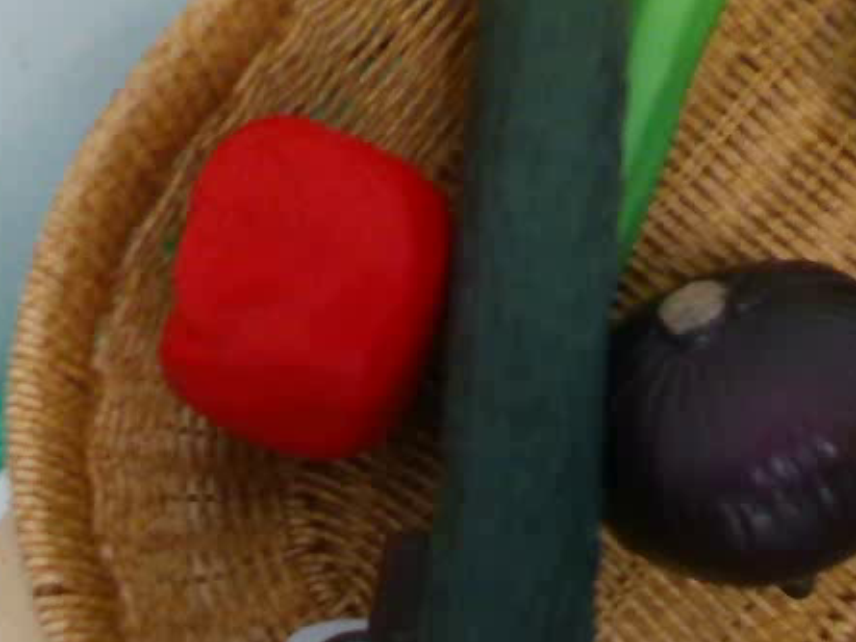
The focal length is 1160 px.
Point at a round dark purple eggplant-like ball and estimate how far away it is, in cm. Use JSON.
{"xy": [770, 418], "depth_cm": 24.6}
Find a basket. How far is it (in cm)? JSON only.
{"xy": [179, 543], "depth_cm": 30.8}
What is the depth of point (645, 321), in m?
0.265
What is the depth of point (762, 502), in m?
0.247
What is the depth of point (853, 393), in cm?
24.8
